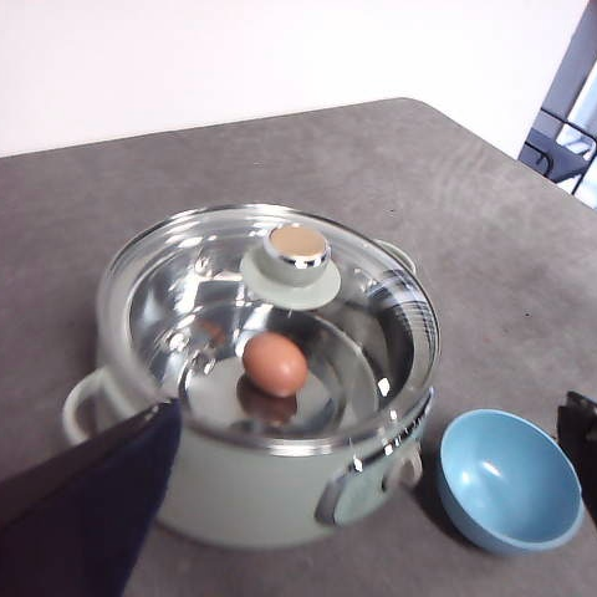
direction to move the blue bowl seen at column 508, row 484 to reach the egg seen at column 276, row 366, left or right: left
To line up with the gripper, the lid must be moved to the right in this image.
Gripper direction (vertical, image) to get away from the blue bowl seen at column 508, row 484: up.
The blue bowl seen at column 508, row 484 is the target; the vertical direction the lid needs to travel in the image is down.
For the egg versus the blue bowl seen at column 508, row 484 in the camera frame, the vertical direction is up.
